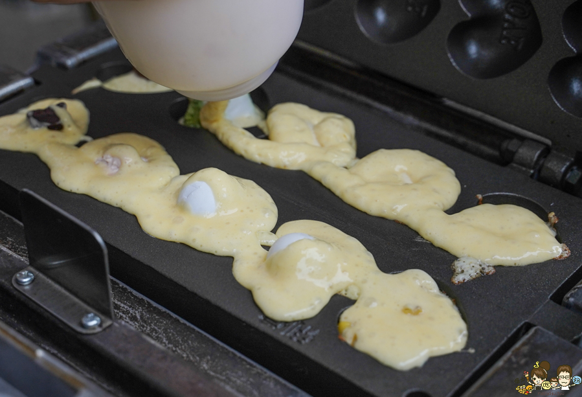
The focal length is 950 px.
Judging by eye, the chocolate chunk is 46.9 centimeters from the camera.
The chocolate chunk at <45, 118> and the surface at <19, 87> are 5.0 centimeters apart.
In this image, the depth of the surface at <514, 91> is roughly 45.4 centimeters.
The surface at <19, 87> sits 50.9 centimeters from the camera.
From the viewpoint of this photo, the surface at <579, 183> is 44.8 centimeters away.
The camera depth at the surface at <410, 102> is 50.8 centimeters.
